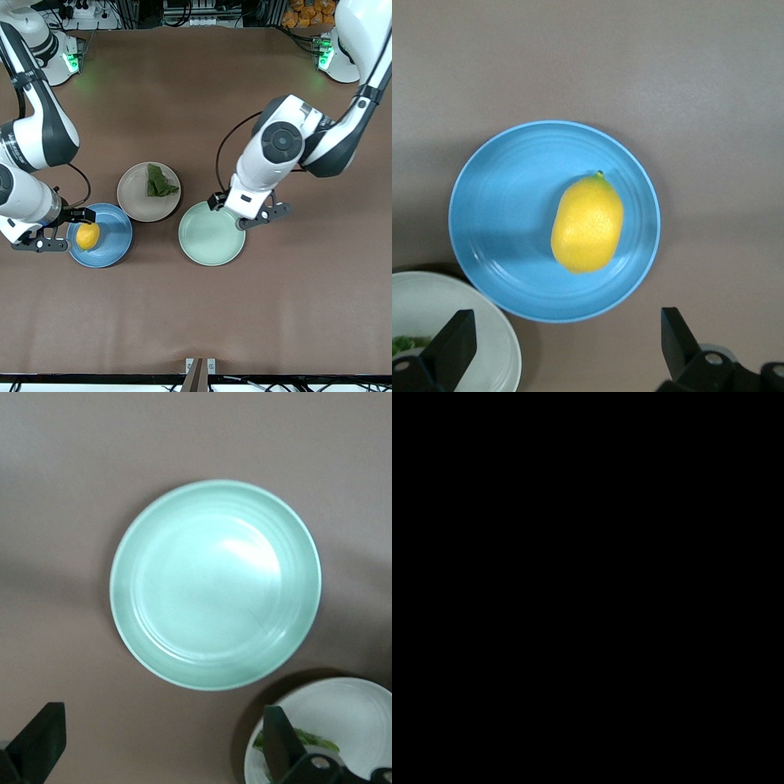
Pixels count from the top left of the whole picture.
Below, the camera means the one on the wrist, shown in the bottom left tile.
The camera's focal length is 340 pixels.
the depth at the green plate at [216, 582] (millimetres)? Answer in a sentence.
The green plate at [216, 582] lies at roughly 329 millimeters from the camera.
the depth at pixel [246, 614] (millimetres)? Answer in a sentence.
Pixel [246, 614] lies at roughly 340 millimeters from the camera.
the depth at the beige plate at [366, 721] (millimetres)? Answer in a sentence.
The beige plate at [366, 721] lies at roughly 388 millimeters from the camera.
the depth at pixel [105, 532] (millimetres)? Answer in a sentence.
Pixel [105, 532] lies at roughly 310 millimeters from the camera.
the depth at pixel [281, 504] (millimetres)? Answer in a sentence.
Pixel [281, 504] lies at roughly 306 millimeters from the camera.
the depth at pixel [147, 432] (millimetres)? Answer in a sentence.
Pixel [147, 432] lies at roughly 296 millimeters from the camera.
